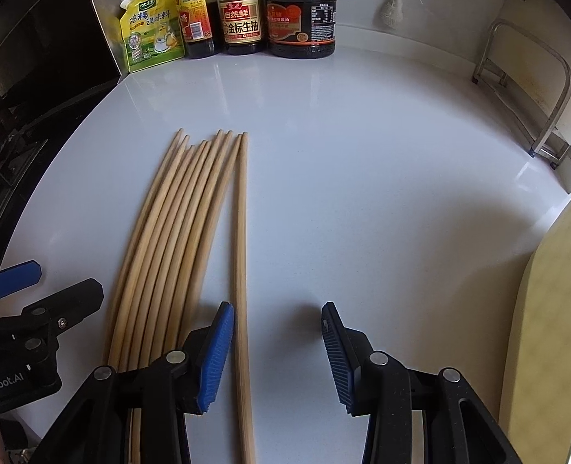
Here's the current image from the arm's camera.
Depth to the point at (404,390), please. Maybe 0.057 meters.
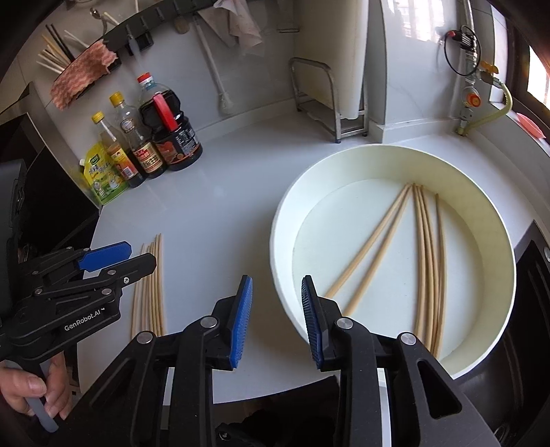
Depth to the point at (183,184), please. Maybe 0.432 meters.
